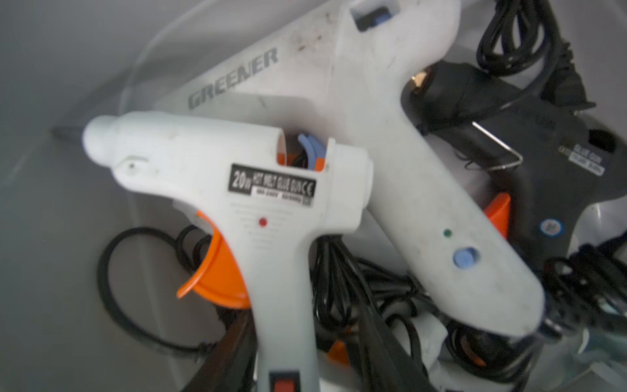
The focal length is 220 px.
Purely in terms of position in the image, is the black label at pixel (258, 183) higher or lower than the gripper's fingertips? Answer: Higher
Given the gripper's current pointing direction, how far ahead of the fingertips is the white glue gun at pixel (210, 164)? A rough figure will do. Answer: 5mm
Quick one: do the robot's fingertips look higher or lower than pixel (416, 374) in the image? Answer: Higher
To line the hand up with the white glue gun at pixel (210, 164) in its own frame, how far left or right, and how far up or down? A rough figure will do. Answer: Left by 32mm, then up by 64mm
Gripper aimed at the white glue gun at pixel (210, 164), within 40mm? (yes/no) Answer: No
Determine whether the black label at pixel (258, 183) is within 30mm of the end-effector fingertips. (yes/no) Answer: No
